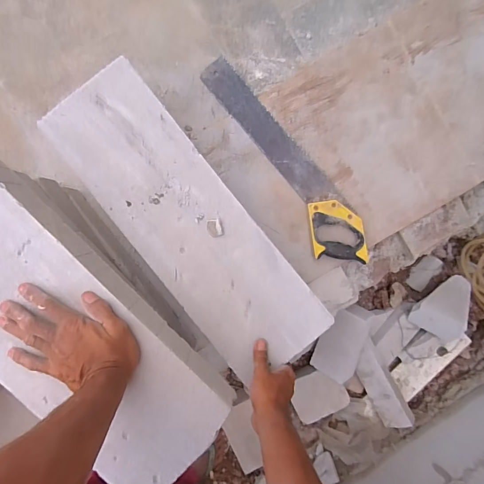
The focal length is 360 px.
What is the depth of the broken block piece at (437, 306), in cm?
95.3
